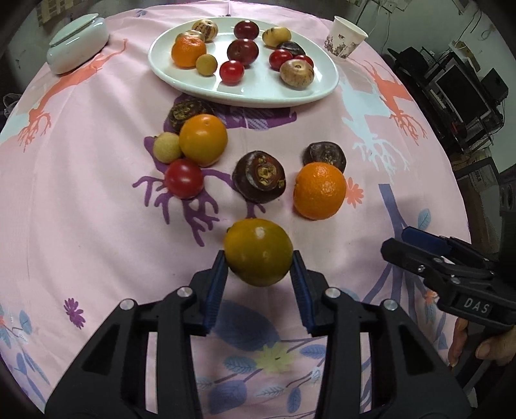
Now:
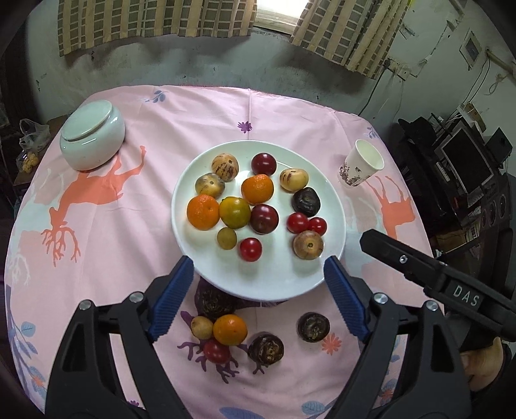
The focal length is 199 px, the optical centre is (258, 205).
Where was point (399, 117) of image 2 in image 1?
[388, 47]
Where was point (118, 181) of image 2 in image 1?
[99, 63]
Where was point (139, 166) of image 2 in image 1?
[121, 51]
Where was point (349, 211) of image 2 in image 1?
[340, 73]
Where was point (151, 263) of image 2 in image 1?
[120, 103]
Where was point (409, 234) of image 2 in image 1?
[410, 109]
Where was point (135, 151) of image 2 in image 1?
[118, 43]
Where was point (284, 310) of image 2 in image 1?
[279, 135]
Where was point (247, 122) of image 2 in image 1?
[227, 15]
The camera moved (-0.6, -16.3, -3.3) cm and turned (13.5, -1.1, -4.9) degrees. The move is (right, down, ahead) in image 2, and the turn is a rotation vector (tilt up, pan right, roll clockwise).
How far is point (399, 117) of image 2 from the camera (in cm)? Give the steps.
Same point in image 1: (388, 47)
Lens distortion: too large to triangulate
Depth ≈ 101.2 cm
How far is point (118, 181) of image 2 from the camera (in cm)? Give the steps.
Same point in image 1: (99, 63)
Lens distortion: too large to triangulate
Depth ≈ 26.4 cm
